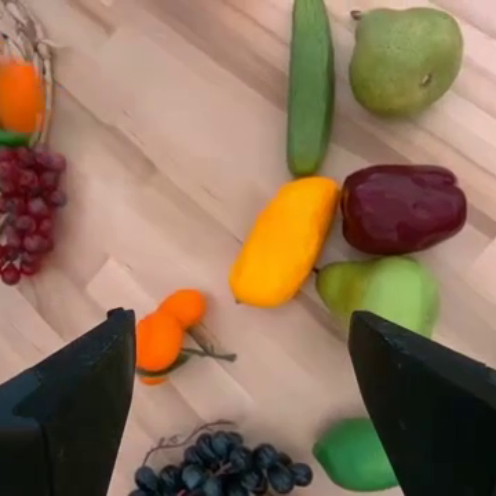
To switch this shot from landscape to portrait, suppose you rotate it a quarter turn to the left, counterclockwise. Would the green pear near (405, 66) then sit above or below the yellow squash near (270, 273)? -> above
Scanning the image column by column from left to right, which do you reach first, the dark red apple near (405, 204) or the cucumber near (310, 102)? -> the cucumber
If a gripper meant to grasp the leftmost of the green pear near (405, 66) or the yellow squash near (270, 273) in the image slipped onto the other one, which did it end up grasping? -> the green pear
